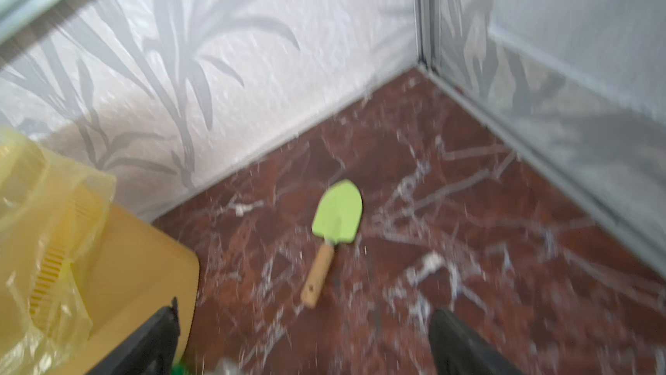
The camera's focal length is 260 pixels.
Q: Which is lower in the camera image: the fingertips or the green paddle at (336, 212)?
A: The fingertips
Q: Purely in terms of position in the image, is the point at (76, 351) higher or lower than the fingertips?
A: Lower
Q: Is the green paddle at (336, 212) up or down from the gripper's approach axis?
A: down
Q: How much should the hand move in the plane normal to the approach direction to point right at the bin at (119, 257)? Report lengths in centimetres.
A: left 23.1; down 16.0
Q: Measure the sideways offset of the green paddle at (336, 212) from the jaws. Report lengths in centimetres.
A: right 6.2
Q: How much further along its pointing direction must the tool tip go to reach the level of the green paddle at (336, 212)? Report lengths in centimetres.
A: 28.6
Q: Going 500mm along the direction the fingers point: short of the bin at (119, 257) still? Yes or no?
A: No
